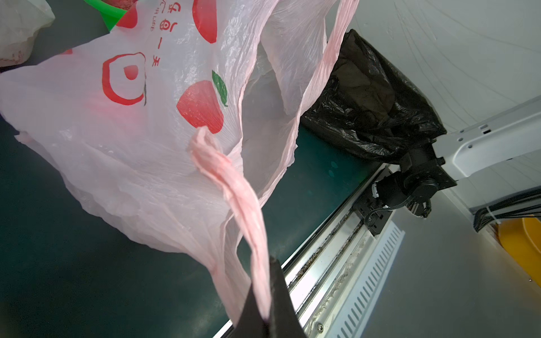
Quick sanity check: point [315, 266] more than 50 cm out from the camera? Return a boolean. False
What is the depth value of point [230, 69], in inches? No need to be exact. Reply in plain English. The distance between the lens and point [230, 69] is 6 in.
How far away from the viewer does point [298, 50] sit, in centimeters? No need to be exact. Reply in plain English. Point [298, 50] lies at roughly 18 cm from the camera.
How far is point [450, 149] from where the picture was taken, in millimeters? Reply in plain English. Relative to the camera, point [450, 149] sits at a depth of 308 mm.
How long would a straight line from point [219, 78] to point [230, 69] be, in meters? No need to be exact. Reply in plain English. The vector from point [219, 78] to point [230, 69] has a length of 0.01 m.
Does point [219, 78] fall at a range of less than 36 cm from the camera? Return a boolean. True
